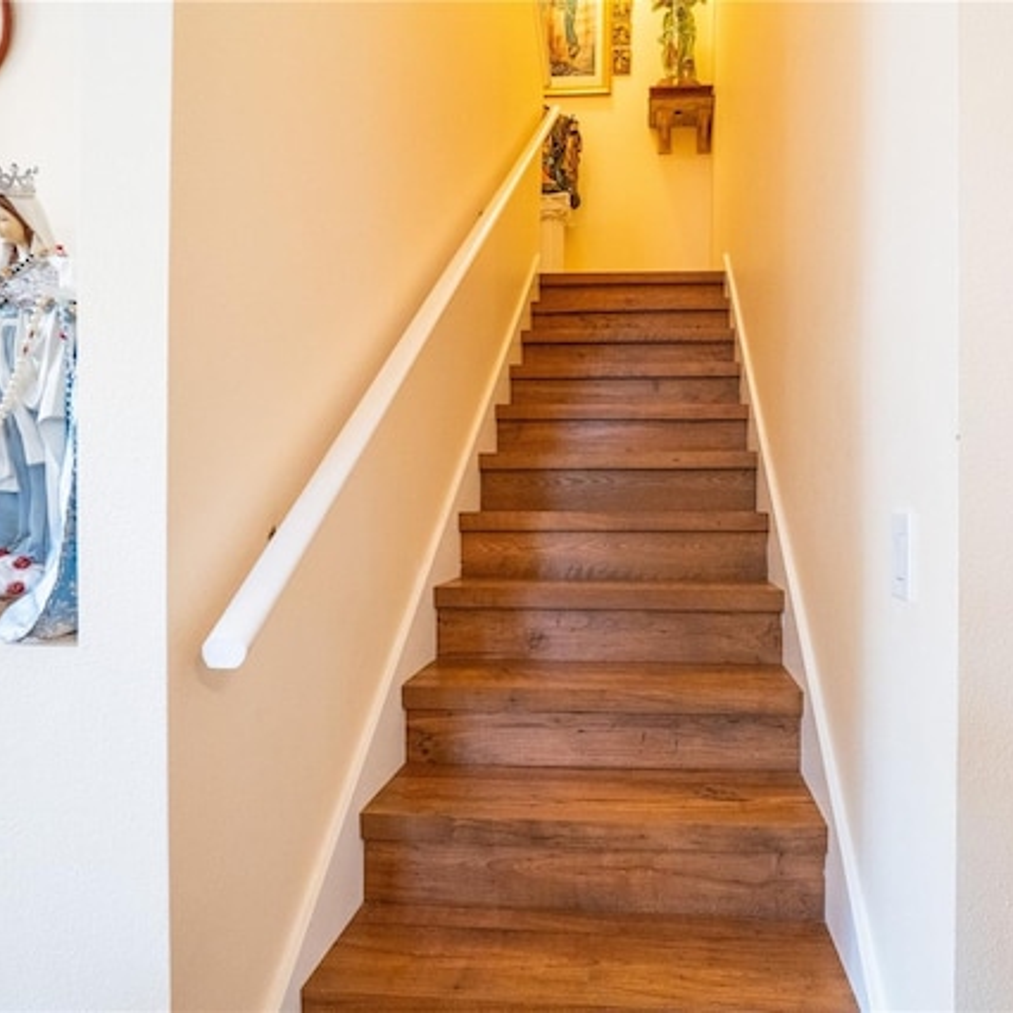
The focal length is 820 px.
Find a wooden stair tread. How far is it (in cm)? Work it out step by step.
Position in the image: (598, 807)
Edges: (365, 807), (821, 816)
Apparent span = √((821 − 365)² + (816 − 807)²) = 456 px
True span ≈ 92.2 cm
Depth = focal length × true span ÷ apparent span = 820 × 92.2 ÷ 456 = 165.8 cm
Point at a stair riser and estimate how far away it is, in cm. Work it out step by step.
Position in the image: (598, 878)
Edges: (365, 873), (821, 888)
Apparent span = √((821 − 365)² + (888 − 873)²) = 456 px
True span ≈ 89.9 cm
Depth = focal length × true span ÷ apparent span = 820 × 89.9 ÷ 456 = 161.7 cm
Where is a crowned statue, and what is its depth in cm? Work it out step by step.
Position in the image: (17, 429)
Edges: (13, 638), (17, 167)
Apparent span = √((17 − 13)² + (638 − 167)²) = 471 px
True span ≈ 75.6 cm
Depth = focal length × true span ÷ apparent span = 820 × 75.6 ÷ 471 = 131.6 cm
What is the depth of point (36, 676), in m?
1.212
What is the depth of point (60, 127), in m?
1.552
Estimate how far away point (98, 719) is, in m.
1.198
